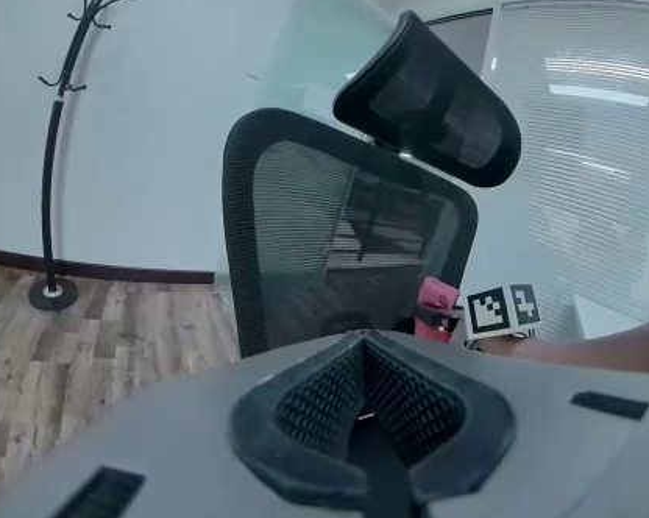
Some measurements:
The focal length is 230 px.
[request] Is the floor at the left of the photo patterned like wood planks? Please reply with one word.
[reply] Yes
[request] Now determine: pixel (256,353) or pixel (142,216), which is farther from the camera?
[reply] Pixel (142,216).
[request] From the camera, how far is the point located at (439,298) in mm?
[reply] 355 millimetres.
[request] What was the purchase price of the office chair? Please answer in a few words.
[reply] The photo cannot show that.
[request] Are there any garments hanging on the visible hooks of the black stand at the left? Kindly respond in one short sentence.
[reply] No, the visible hooks are empty.
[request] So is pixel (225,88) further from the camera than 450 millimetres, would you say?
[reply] Yes.
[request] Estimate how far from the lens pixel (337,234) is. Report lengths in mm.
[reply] 333 millimetres.
